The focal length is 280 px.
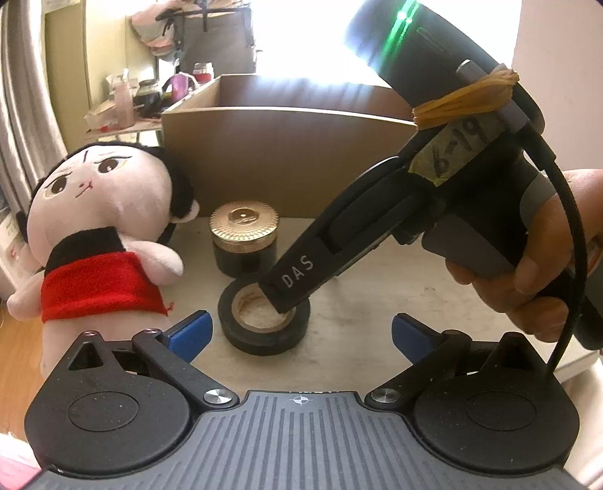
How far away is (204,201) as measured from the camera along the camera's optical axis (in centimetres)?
31.3

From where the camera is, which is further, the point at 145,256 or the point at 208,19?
the point at 208,19

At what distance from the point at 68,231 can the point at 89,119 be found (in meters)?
0.997

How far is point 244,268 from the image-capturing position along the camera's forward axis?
24.5cm

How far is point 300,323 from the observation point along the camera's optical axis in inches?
8.13

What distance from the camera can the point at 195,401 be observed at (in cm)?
6.2

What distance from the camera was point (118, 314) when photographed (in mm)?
132

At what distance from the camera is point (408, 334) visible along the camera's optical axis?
4.84 inches

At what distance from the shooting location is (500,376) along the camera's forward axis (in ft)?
0.201

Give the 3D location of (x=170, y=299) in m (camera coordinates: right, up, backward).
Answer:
(-0.115, -0.041, -0.223)

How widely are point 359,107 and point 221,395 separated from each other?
54.4 centimetres

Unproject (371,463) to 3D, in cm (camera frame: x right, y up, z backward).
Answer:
(1.3, -4.1, -4.2)

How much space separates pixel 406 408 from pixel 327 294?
0.604 feet

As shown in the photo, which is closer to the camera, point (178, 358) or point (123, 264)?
point (178, 358)

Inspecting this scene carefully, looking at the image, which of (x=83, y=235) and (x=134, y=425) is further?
(x=83, y=235)

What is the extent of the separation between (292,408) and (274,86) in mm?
518

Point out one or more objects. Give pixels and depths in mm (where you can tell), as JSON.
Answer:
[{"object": "ribbed gold lid", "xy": [244, 222]}, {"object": "black tape roll", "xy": [264, 339], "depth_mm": 192}, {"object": "pale desk", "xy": [358, 294]}, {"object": "plush doll", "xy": [102, 211], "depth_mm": 149}, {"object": "open cardboard box", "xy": [286, 158]}]

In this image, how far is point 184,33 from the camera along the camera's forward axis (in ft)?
3.207
